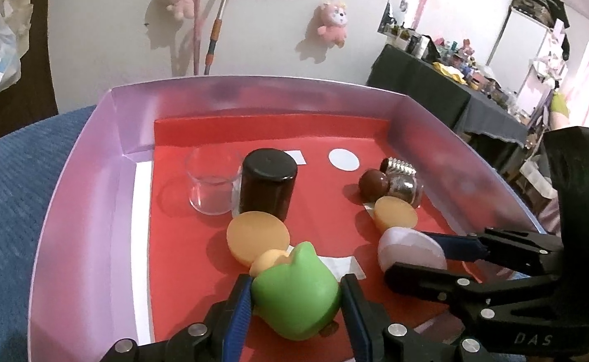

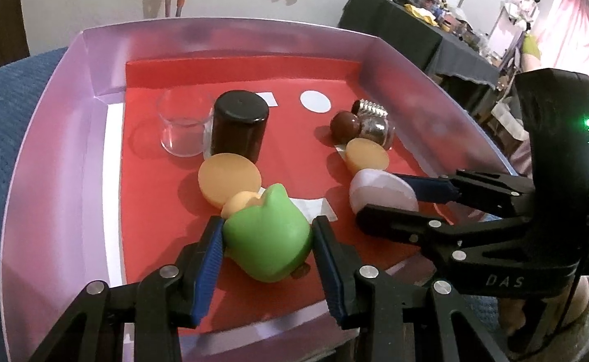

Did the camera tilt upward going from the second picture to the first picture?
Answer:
yes
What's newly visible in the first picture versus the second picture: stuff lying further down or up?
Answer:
up
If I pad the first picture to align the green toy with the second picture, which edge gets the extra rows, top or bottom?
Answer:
bottom
